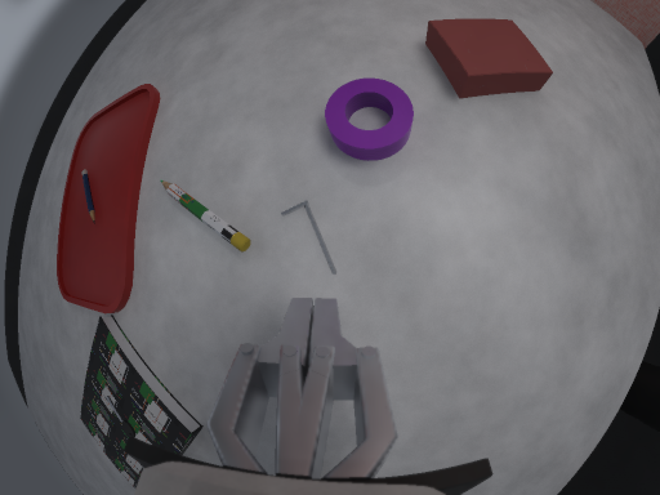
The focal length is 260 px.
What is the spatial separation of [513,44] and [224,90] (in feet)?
0.842

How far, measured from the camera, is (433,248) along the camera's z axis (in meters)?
0.160

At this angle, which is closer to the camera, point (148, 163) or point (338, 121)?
point (338, 121)

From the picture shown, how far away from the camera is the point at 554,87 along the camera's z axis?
147 mm

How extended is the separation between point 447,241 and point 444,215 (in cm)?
1.7

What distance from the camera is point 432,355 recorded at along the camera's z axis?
6.04 inches

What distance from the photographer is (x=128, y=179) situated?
214 mm

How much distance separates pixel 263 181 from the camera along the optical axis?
185 mm

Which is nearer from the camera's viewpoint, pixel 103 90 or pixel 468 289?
pixel 468 289

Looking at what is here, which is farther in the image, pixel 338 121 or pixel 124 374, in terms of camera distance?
pixel 124 374

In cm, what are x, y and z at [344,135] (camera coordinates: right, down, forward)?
(0.9, -7.1, 15.7)

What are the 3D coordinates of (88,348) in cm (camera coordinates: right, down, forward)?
(-30.9, 12.9, 21.7)

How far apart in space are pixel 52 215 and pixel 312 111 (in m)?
0.463

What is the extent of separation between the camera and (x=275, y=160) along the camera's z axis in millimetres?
185

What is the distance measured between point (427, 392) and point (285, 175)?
0.181 m

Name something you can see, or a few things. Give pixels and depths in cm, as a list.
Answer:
- pencil (208,217): 18.0 cm
- box (486,57): 13.3 cm
- tray (108,181): 22.3 cm
- hex key (316,231): 17.1 cm
- book (132,402): 17.7 cm

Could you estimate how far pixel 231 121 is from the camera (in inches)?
7.75

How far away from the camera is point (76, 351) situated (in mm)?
224
